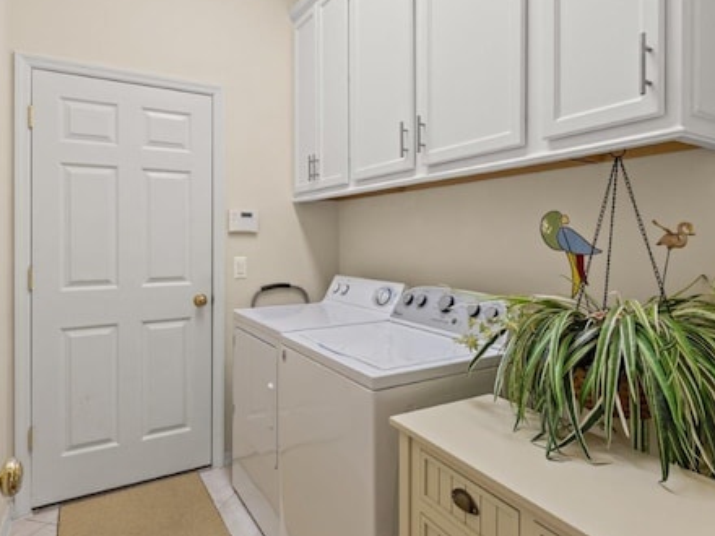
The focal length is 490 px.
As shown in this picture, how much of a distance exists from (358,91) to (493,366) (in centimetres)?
132

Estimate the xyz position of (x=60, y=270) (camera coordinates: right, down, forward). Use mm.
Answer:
(-1377, 7, 2282)

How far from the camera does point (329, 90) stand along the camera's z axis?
2.38 meters

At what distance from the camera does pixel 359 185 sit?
7.10 feet

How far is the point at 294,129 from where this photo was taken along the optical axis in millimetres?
2773

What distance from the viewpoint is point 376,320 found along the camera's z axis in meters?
2.11

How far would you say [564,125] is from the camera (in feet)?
4.07

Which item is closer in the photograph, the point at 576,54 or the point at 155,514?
the point at 576,54

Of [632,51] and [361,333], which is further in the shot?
[361,333]

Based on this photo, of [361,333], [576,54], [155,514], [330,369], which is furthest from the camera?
[155,514]

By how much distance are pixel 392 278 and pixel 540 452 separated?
59.7 inches

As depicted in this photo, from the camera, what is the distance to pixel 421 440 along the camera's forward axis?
1109mm

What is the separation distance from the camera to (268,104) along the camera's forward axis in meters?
2.74

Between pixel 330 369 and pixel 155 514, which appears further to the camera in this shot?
pixel 155 514

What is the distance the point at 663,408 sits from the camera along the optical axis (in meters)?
0.88

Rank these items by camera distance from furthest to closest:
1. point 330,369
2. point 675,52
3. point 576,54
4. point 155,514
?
point 155,514 → point 330,369 → point 576,54 → point 675,52

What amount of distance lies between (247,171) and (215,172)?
185 mm

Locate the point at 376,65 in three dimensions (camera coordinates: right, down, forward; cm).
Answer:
(8, -85, 199)

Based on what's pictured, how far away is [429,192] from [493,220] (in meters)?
0.42

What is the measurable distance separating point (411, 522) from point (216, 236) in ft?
6.10

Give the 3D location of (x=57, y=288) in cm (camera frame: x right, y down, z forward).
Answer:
(-139, 9, 228)

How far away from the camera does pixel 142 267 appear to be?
244 centimetres

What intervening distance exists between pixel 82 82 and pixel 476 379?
2194mm
